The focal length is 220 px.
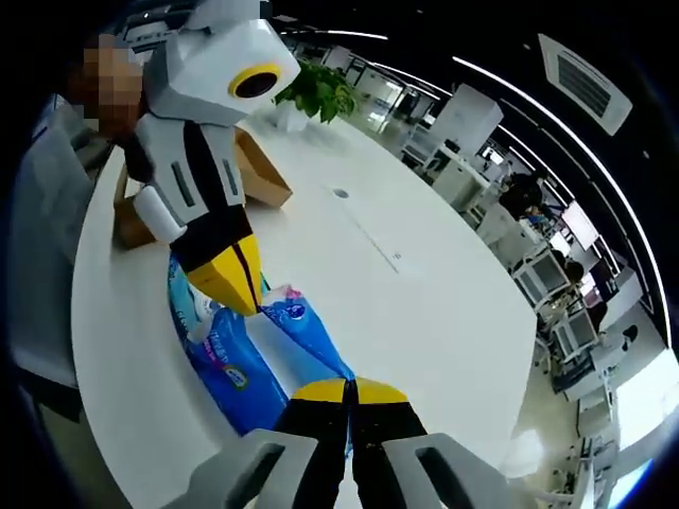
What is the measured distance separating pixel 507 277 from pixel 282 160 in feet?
2.945

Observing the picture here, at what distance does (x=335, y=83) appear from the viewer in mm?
555

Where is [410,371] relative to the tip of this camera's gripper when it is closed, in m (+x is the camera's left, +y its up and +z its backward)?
(-0.080, -0.093, -0.178)

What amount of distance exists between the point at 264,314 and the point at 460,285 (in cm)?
51.0

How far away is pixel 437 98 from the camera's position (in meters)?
4.161

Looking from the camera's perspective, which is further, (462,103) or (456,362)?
(462,103)

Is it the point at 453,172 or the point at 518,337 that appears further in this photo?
the point at 453,172

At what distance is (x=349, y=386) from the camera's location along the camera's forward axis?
102 millimetres

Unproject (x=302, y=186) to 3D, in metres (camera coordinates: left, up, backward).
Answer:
(0.108, 0.202, -0.489)

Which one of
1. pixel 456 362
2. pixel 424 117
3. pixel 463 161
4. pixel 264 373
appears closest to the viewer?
pixel 264 373

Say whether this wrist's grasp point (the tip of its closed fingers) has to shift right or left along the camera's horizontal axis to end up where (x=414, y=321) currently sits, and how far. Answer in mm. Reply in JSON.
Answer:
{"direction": "right", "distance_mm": 102}

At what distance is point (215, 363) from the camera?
111 mm

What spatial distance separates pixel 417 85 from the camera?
4.268 meters

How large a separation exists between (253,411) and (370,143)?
1.174 metres

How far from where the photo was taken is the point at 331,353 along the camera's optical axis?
12.5 cm

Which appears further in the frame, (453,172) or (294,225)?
(453,172)

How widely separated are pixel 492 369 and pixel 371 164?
768 millimetres

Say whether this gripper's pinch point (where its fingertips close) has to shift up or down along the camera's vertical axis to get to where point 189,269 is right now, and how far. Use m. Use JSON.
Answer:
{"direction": "up", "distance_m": 0.057}

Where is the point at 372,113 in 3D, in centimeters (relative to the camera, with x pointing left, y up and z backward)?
(-56.7, 380.0, -438.3)

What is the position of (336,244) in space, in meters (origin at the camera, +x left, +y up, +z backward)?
(0.022, 0.052, -0.410)

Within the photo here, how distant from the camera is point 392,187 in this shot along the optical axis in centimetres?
71.0

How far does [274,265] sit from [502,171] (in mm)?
5745

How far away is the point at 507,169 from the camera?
4.177m

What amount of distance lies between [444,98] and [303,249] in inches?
246.95

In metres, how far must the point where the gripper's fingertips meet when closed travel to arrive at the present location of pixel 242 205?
0.127

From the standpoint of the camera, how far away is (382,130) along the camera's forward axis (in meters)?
4.169

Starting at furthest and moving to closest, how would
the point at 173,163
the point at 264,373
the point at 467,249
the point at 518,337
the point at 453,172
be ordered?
the point at 453,172, the point at 467,249, the point at 518,337, the point at 264,373, the point at 173,163
